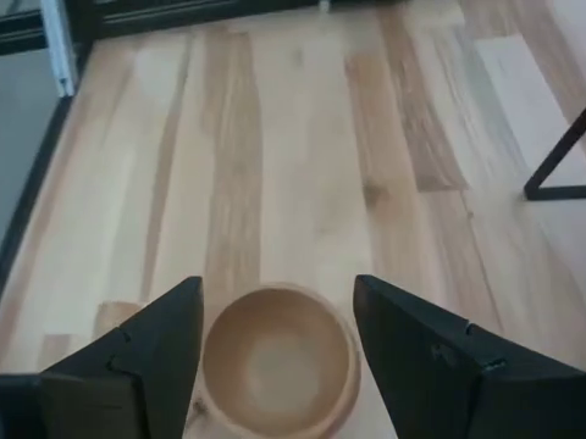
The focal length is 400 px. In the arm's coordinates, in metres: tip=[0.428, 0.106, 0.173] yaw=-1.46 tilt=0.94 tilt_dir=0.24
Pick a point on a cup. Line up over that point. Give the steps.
Cup: pixel (275, 359)
Where the gripper would land: (303, 397)
Offset right in the picture ≈ -0.016 m
Offset up in the picture ≈ 0.024 m
Picture right, in the arm's axes = (cos(yaw), sin(yaw)) = (cos(-1.46), sin(-1.46)) = (0.111, -0.994)
Picture up, in the arm's axes = (-sin(yaw), cos(yaw)) = (0.994, 0.111)
Move = offset right · picture right + offset up · picture up = -0.016 · (0.111, -0.994) + 0.024 · (0.994, 0.111) = (0.022, 0.019) m
New position = tip + move = (0.428, 0.106) + (0.022, 0.019) = (0.450, 0.125) m
Distance to move = √(0.022² + 0.019²) = 0.029 m
Lined up before moving (within 0.02 m)? 0.029 ≥ 0.02, so no
